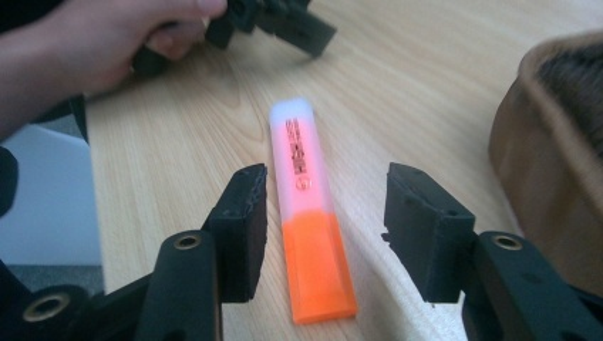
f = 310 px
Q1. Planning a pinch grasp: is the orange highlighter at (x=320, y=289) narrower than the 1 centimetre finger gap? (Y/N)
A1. N

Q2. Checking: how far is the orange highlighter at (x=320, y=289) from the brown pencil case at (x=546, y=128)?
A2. ~10 centimetres

